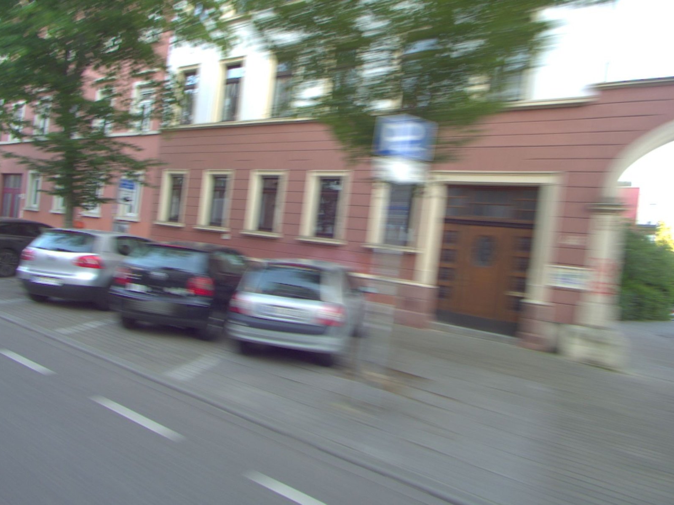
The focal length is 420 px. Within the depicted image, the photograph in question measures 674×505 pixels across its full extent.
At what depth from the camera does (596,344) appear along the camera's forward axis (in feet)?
26.6

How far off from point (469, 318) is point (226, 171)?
876 cm

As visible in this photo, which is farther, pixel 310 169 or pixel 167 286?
pixel 310 169

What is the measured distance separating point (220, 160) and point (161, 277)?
846 centimetres

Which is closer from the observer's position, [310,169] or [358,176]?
[358,176]

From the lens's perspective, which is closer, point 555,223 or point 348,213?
point 555,223

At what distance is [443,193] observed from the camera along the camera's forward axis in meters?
10.3

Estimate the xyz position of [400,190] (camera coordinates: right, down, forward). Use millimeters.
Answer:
(804, -754, 5296)

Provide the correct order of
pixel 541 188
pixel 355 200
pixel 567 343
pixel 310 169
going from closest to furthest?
pixel 567 343, pixel 541 188, pixel 355 200, pixel 310 169

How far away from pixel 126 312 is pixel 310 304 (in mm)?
2852

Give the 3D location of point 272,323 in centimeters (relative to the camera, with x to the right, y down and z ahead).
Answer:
(-85, 89, 539)

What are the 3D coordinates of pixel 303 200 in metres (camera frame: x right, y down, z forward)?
(-0.96, -1.46, 12.05)

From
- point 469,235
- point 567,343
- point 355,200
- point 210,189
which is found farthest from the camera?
point 210,189

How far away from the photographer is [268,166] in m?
12.8

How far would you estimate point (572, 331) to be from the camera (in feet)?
27.4

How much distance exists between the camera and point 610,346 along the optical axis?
7983mm

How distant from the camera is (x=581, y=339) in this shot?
8.23 meters

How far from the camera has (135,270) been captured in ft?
20.3

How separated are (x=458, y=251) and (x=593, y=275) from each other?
279 cm

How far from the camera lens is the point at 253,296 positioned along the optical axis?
566 centimetres

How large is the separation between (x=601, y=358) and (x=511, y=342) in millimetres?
1660

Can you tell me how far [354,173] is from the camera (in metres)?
11.3

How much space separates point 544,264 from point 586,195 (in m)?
1.56
